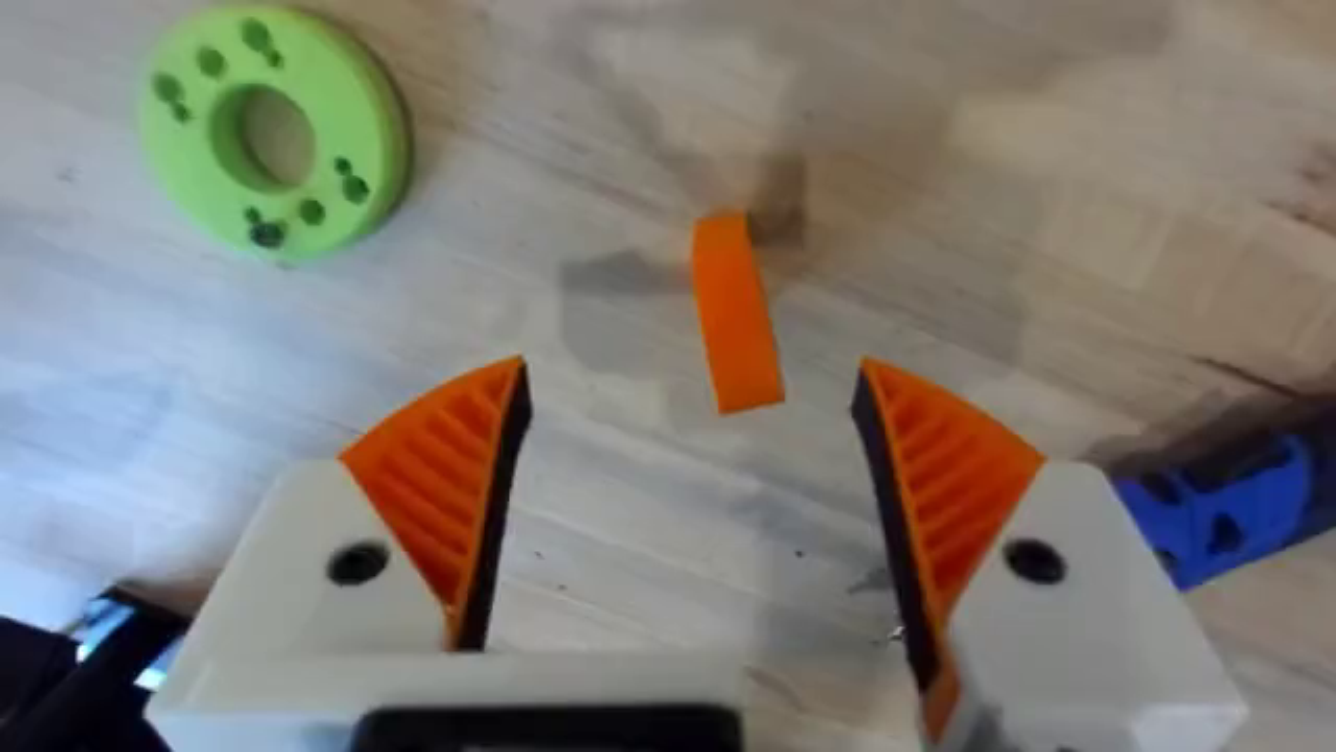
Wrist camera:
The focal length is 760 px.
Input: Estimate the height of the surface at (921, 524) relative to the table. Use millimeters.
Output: 206 mm.
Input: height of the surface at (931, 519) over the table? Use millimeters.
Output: 205 mm.
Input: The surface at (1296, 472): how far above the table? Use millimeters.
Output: 33 mm.
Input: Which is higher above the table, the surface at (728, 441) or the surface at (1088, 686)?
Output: The surface at (1088, 686).
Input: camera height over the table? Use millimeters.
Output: 285 mm.
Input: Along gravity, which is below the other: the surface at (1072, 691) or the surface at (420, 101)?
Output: The surface at (420, 101).
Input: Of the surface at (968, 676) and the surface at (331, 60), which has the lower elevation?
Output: The surface at (331, 60).
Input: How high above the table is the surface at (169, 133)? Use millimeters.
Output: 19 mm.
